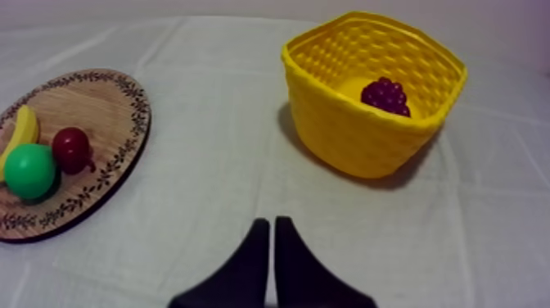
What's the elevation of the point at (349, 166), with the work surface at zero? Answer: 2.0 cm
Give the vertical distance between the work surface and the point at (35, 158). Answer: 4.7 cm
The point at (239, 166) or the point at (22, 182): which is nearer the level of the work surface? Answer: The point at (239, 166)
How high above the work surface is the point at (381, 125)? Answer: 9.3 cm
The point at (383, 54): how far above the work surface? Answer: 5.0 cm
